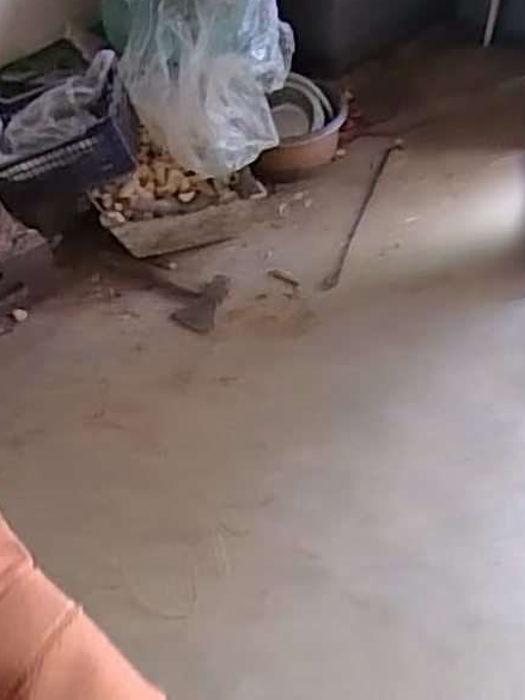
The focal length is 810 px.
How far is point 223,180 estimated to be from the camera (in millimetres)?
1897

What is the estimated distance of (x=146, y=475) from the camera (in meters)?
1.415

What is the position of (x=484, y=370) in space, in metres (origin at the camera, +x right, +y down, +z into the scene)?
(0.439, 0.039, 1.606)

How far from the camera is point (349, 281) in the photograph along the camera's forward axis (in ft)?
5.833

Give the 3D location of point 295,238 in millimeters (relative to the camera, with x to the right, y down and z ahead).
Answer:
(79, -263, 1898)

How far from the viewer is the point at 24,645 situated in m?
0.284

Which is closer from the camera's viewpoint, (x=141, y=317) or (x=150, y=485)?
(x=150, y=485)

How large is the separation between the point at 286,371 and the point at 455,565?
49.1 centimetres

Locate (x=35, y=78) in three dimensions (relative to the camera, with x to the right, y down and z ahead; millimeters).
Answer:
(-607, -726, 2119)

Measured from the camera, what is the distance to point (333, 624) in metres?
1.260

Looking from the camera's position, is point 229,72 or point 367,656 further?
point 229,72

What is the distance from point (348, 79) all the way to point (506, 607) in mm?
1686

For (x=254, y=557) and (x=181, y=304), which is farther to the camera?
(x=181, y=304)

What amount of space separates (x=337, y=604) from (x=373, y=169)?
1202mm

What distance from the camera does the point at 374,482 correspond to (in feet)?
4.633

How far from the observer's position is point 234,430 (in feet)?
4.883

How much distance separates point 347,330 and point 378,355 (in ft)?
0.318

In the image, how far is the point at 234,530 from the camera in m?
1.352

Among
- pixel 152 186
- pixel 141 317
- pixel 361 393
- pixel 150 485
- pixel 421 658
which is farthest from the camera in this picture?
pixel 152 186

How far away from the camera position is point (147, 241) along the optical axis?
5.878 ft

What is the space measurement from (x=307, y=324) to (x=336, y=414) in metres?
0.252

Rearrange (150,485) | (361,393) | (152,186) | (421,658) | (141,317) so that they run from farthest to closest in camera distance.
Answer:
(152,186)
(141,317)
(361,393)
(150,485)
(421,658)

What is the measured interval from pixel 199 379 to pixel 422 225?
0.686m
